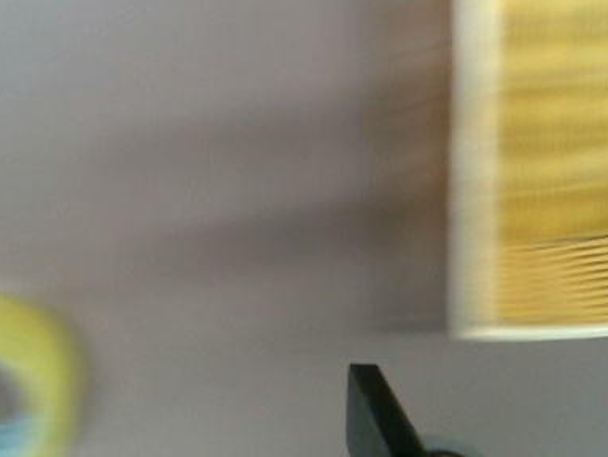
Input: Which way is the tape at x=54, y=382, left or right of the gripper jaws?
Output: left
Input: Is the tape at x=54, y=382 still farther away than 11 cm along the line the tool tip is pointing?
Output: yes
